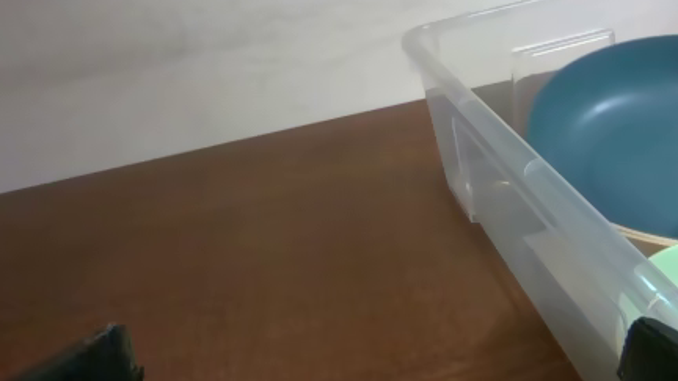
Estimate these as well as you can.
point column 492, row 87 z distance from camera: 43 cm
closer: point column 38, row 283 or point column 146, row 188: point column 38, row 283
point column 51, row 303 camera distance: 44 cm
